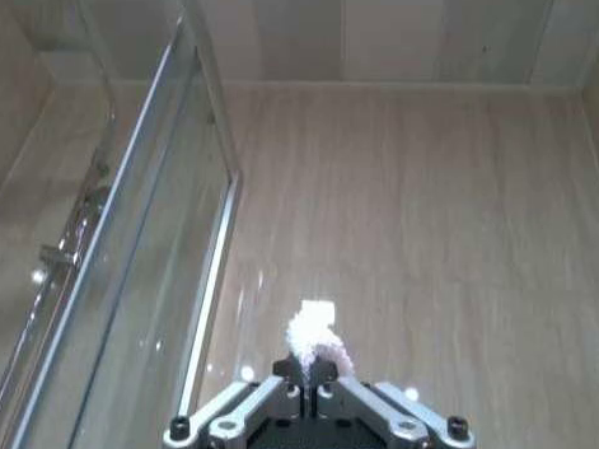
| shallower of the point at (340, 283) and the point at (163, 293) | the point at (163, 293) |
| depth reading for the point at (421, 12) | 1.29 metres |
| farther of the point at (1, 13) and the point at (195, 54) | the point at (1, 13) |
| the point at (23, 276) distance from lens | 1.24 metres |
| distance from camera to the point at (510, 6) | 1.25 metres |
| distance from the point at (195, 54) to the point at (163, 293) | 0.45 metres |
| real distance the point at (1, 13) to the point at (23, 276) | 0.71 metres |
